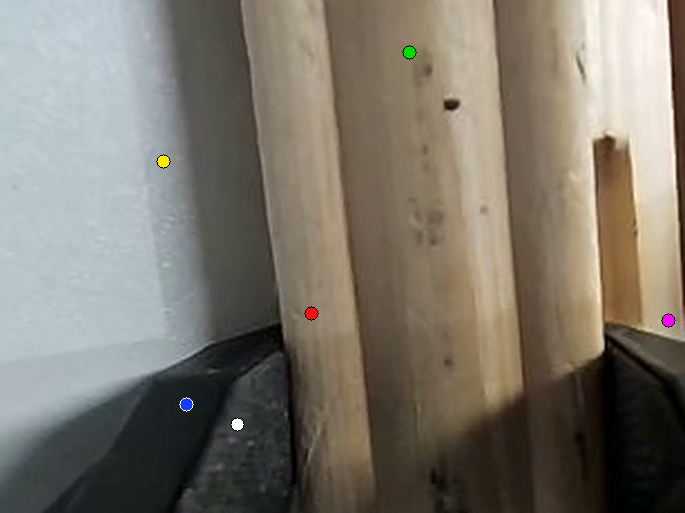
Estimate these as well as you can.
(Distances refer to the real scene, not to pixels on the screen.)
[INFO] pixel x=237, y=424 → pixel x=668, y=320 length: 7 cm
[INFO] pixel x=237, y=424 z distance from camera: 7 cm
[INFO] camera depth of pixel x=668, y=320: 10 cm
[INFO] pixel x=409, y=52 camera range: 8 cm
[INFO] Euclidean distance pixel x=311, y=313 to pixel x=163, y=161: 3 cm
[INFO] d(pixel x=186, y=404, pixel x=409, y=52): 5 cm
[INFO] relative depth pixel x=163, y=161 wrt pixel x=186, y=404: 2 cm
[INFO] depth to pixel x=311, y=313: 9 cm
